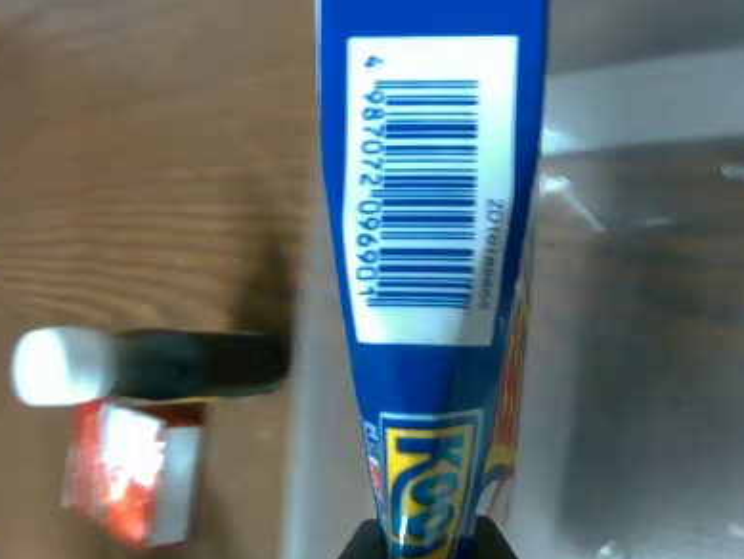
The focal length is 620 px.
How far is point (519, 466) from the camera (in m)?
0.246
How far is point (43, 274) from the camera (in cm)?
46.2
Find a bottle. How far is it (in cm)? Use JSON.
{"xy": [77, 364], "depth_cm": 23.4}
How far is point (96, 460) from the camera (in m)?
0.352
